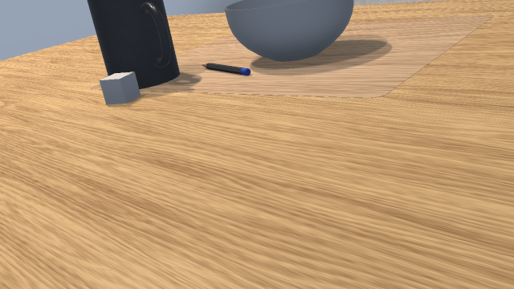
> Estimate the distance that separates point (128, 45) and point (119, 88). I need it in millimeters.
65 millimeters
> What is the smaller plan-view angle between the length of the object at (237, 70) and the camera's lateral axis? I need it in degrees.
55°
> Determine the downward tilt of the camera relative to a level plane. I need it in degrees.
20°
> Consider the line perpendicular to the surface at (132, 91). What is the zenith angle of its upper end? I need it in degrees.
90°
